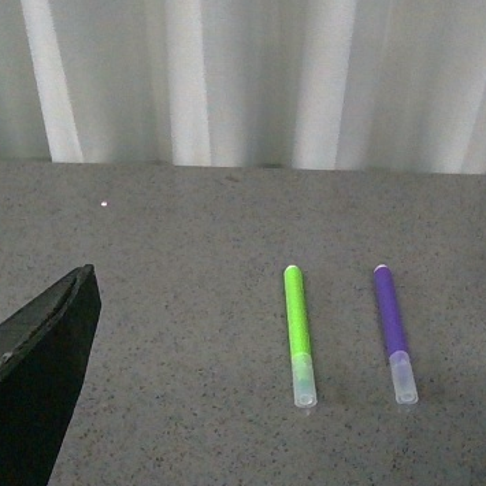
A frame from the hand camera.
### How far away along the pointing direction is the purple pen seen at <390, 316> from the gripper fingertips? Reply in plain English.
The remaining forward travel before the fingers are even with the purple pen seen at <390, 316> is 24.9 centimeters.

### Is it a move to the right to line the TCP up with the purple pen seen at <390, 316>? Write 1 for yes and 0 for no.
1

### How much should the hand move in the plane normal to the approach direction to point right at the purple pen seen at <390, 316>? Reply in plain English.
In the gripper's frame, pointing the fingers straight at the purple pen seen at <390, 316> calls for a shift of 9.5 centimeters right and 25.2 centimeters down.

